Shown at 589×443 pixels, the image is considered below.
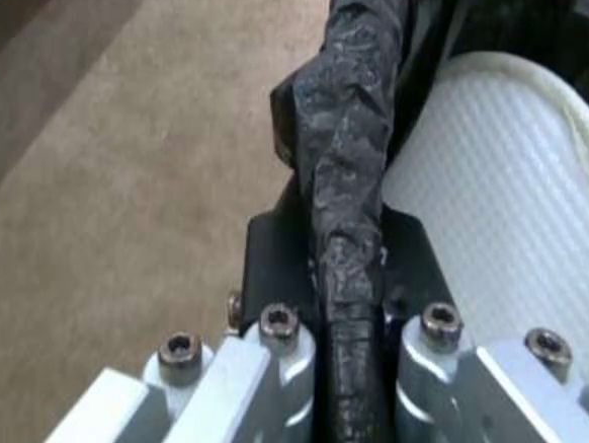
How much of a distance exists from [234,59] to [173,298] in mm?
314

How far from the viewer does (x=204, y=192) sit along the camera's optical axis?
24.96 inches

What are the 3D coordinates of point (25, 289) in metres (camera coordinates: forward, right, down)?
(0.537, -0.297, 0.056)

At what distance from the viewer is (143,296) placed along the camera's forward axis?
21.96 inches

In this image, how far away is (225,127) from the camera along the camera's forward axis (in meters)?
0.69

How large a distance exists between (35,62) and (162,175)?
23.3cm

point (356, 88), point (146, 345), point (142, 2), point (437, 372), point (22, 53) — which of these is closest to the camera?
point (437, 372)

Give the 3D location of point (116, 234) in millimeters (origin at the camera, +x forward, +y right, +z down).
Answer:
(586, -213, 12)

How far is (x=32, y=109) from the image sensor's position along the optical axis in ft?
2.10

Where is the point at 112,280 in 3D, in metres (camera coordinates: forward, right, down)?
(0.560, -0.208, 0.050)

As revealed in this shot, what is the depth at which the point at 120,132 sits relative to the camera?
2.138 ft

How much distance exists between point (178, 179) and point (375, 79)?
1.775ft

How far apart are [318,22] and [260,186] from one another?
276 mm

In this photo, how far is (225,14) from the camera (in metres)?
0.79

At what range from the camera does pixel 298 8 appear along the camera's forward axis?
2.697 feet

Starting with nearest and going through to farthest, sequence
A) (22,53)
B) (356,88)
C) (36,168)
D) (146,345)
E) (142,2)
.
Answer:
(356,88) → (146,345) → (36,168) → (22,53) → (142,2)

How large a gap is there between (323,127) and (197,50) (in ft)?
2.19

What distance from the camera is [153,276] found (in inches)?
22.48

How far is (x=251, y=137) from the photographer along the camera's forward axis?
0.69 m

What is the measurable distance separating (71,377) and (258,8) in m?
0.52

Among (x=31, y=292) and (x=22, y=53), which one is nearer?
(x=31, y=292)

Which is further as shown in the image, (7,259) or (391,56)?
(7,259)

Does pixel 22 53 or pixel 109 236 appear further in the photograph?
pixel 22 53
